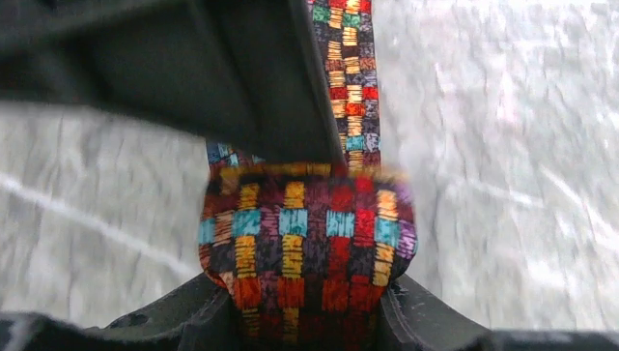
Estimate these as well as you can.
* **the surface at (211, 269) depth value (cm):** 10.7
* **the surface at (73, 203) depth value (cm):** 16.8
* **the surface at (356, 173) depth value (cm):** 12.0
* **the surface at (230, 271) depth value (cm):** 10.5
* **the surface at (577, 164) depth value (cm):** 16.2
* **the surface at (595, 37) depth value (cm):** 18.1
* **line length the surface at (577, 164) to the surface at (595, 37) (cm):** 6.3
